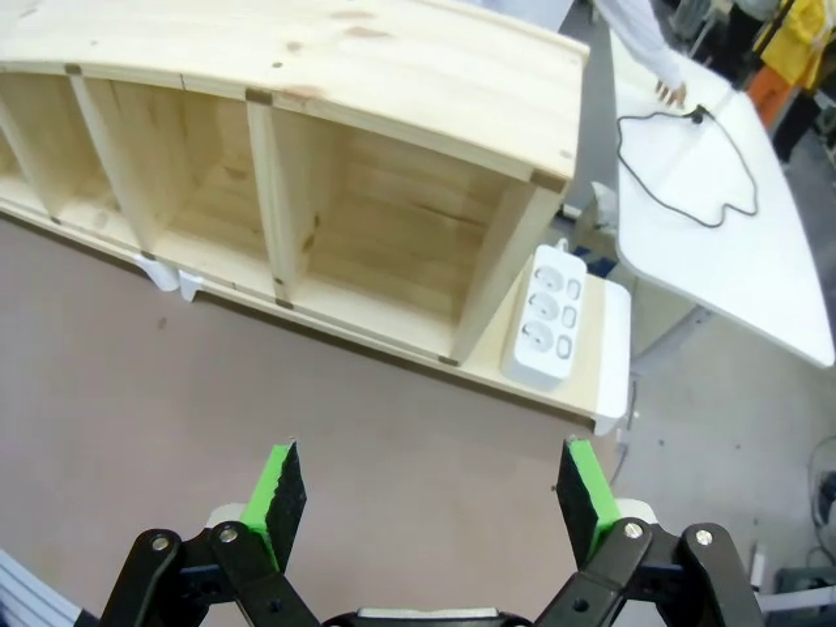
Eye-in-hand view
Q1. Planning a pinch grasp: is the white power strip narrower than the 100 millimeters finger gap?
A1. yes

